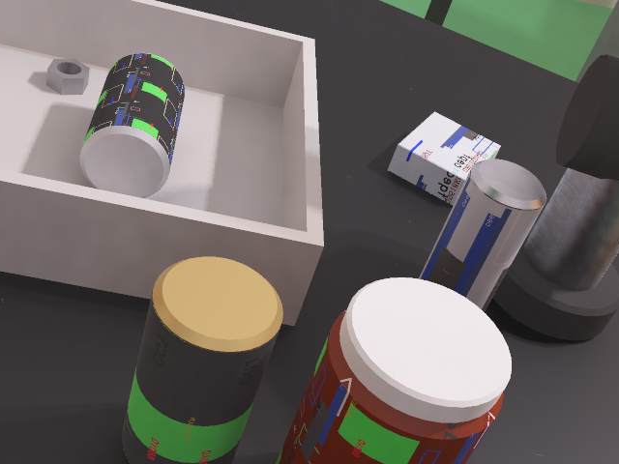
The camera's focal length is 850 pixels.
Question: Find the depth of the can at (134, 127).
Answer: It's 23.8 inches away.

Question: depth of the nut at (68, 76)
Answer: I'd estimate 28.5 inches.

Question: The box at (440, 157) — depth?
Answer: It's roughly 30.3 inches from the lens.

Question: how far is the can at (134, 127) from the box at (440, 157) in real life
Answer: Looks like 11.5 inches.

